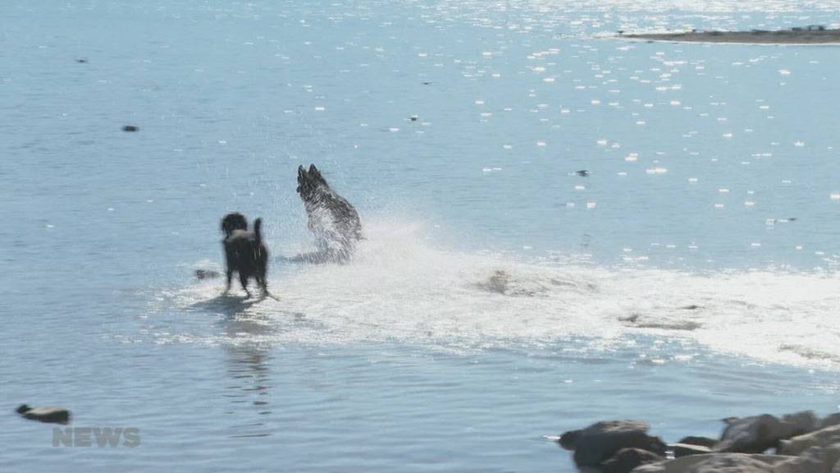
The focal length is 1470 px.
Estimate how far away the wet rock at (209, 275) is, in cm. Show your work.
Edges: (194, 274), (221, 274)
Real span ≈ 35.7 cm
Span in pixels = 221 - 194 = 27 px
Depth = focal length × real span / span in pixels = 1470 × 35.7 / 27 = 1943.7 cm
